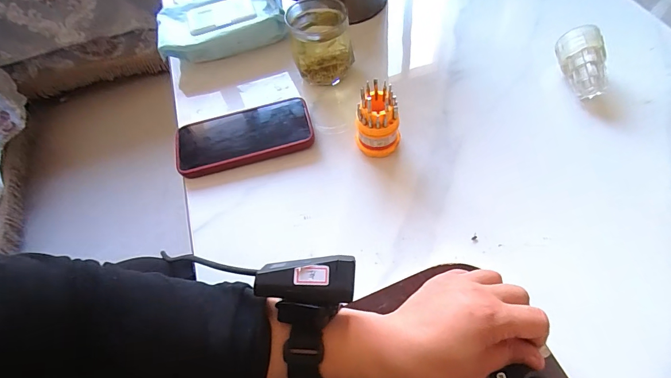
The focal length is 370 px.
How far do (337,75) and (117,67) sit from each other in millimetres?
1022

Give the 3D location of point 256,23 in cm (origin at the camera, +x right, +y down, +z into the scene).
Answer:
(-10.9, -23.0, 53.5)

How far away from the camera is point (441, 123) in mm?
445

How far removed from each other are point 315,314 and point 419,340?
2.99 inches

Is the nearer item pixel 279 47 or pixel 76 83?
pixel 279 47

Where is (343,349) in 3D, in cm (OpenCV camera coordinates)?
(0.6, 11.4, 25.4)

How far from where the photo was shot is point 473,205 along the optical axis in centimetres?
37.9

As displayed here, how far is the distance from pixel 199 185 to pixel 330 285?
0.833 feet

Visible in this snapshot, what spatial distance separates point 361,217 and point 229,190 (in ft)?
0.53

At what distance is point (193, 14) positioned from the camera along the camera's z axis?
0.57 metres

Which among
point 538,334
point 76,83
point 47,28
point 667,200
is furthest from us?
point 76,83

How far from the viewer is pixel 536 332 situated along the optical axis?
0.824 feet

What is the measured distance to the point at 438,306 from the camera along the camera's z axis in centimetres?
26.8

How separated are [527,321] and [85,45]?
52.39 inches

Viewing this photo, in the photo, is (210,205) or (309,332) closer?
(309,332)

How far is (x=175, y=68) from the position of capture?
571 millimetres

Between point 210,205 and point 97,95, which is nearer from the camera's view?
point 210,205

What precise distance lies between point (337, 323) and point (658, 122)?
1.466 feet

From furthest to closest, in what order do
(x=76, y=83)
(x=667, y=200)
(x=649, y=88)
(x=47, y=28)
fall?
1. (x=76, y=83)
2. (x=47, y=28)
3. (x=649, y=88)
4. (x=667, y=200)

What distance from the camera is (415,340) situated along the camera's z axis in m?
0.25

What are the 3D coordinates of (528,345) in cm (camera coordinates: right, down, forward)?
(14.7, 11.9, 26.3)

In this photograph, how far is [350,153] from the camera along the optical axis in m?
0.44

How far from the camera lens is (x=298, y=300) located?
25.3 cm
